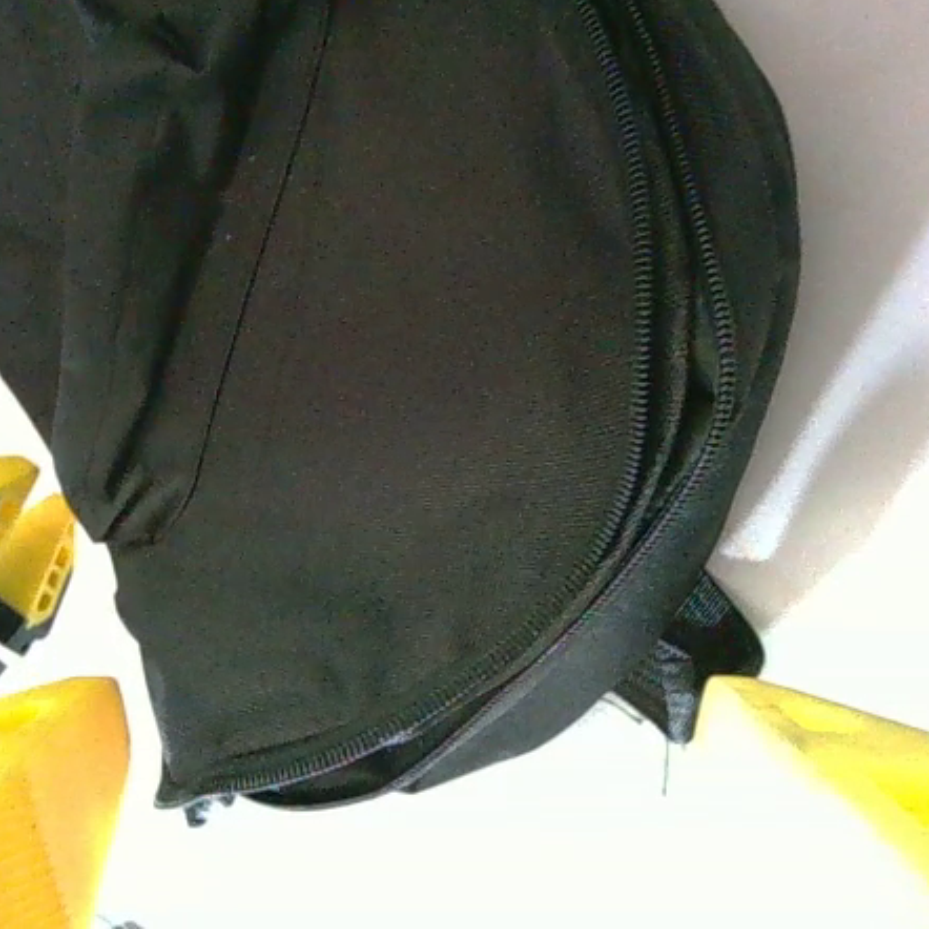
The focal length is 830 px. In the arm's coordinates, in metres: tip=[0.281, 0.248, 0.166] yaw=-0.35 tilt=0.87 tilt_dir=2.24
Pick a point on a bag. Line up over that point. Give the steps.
Bag: at (370, 240)
Going straight down, the gripper lands at: (854, 541)
Error right in the image ≈ -0.105 m
Error up in the image ≈ 0.077 m
Image right, in the arm's axes = (cos(yaw), sin(yaw)) = (cos(-0.35), sin(-0.35)) = (0.939, -0.343)
Image up, in the arm's axes = (-sin(yaw), cos(yaw)) = (0.343, 0.939)
Move = error right × image right + error up × image up = -0.105 × (0.939, -0.343) + 0.077 × (0.343, 0.939) = (-0.072, 0.108) m
New position = tip + move = (0.281, 0.248) + (-0.072, 0.108) = (0.209, 0.356) m
Length of the move = √((-0.072)² + 0.108²) = 0.130 m
Lined up before moving (within 0.02 m)? 0.130 ≥ 0.02, so no
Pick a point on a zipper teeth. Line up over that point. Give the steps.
Zipper teeth: at (440, 703)
Going straight down, the gripper lands at: (854, 541)
Error right in the image ≈ -0.050 m
Error up in the image ≈ -0.029 m
Image right, in the arm's axes = (cos(yaw), sin(yaw)) = (cos(-0.35), sin(-0.35)) = (0.939, -0.343)
Image up, in the arm's axes = (-sin(yaw), cos(yaw)) = (0.343, 0.939)
Move = error right × image right + error up × image up = -0.050 × (0.939, -0.343) + (-0.029) × (0.343, 0.939) = (-0.057, -0.010) m
New position = tip + move = (0.281, 0.248) + (-0.057, -0.010) = (0.224, 0.238) m
Length of the move = √((-0.057)² + (-0.010)²) = 0.058 m
Lined up before moving (within 0.02 m)? 0.058 ≥ 0.02, so no
